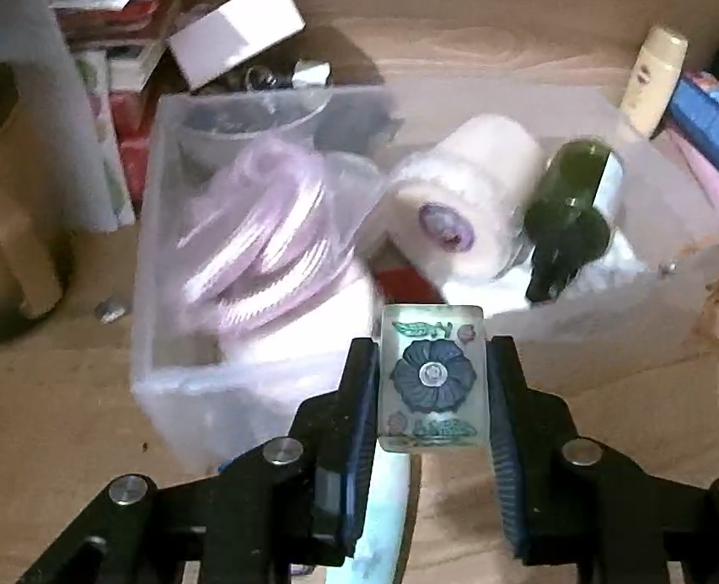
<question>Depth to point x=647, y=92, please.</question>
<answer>0.345 metres.</answer>
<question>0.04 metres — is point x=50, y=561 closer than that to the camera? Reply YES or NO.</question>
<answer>NO.</answer>
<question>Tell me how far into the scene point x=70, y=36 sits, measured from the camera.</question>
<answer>0.194 metres.</answer>
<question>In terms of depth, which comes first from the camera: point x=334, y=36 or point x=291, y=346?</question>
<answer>Point x=291, y=346.</answer>
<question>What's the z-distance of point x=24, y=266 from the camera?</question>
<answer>0.169 metres.</answer>
